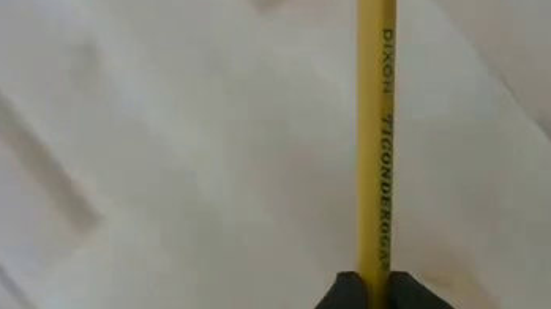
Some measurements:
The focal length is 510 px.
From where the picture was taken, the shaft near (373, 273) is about 0.10 metres away.
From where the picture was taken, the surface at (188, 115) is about 0.18 metres away.
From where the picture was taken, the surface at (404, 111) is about 0.16 metres away.
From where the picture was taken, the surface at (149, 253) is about 0.18 metres away.
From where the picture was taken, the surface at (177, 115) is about 0.18 metres away.
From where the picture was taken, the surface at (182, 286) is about 0.18 metres away.
